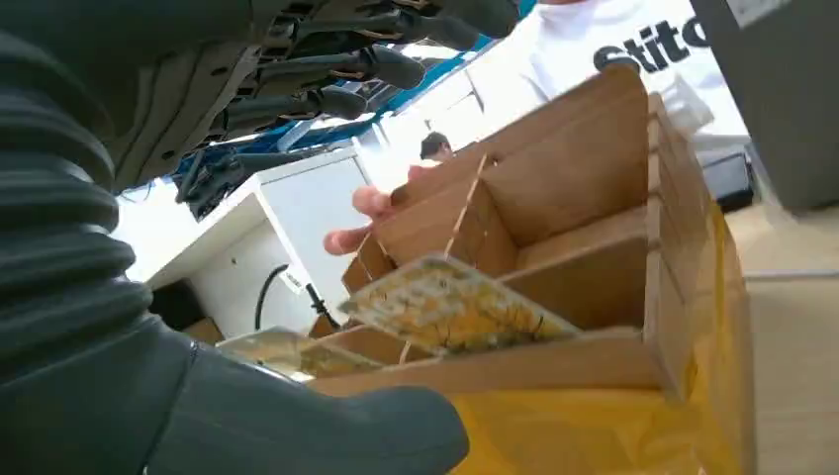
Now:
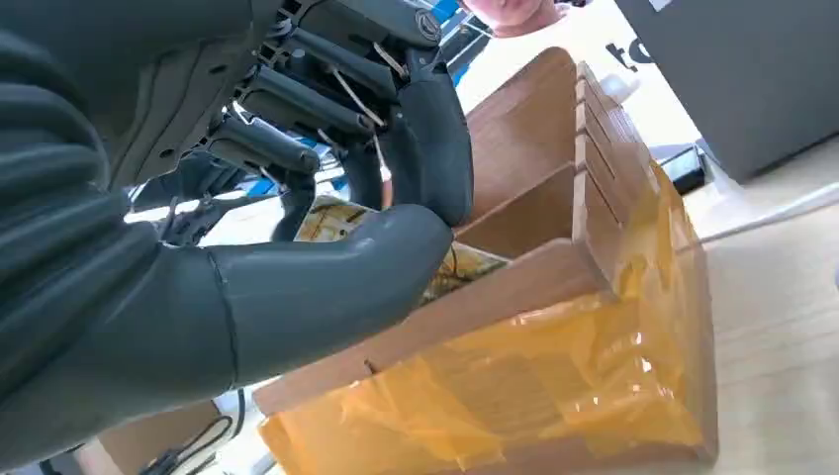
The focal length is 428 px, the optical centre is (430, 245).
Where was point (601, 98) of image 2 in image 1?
[670, 136]
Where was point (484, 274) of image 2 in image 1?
[540, 342]
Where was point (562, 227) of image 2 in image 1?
[620, 290]
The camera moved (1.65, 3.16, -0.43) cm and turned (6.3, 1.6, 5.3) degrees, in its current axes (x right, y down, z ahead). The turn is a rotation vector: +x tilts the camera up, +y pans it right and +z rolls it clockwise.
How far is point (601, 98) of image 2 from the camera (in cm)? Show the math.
Same point in image 1: (670, 136)
Lens distortion: small
With the camera's turn undone = (670, 136) rotated by (-6.3, -1.6, -5.3) degrees = (641, 166)
Parallax in y = 166 - 98 = 68 px
Pixels from centre = 166 - 245 = -79 px
Depth = (focal length * move down - pixels from centre * move ahead) / parallax = (428 * 3.16 - (-79) * (-0.43)) / 68 = (1352.48 - 33.97) / 68 = 1318.51 / 68 = 19.4 cm
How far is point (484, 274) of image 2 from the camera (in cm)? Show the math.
Same point in image 1: (540, 342)
Lens distortion: small
With the camera's turn undone = (540, 342) rotated by (-6.3, -1.6, -5.3) degrees = (541, 382)
Parallax in y = 382 - 274 = 108 px
Pixels from centre = 382 - 245 = 137 px
Depth = (focal length * move down - pixels from centre * move ahead) / parallax = (428 * 3.16 - 137 * (-0.43)) / 108 = (1352.48 - (-58.91)) / 108 = 1411.39 / 108 = 13.1 cm
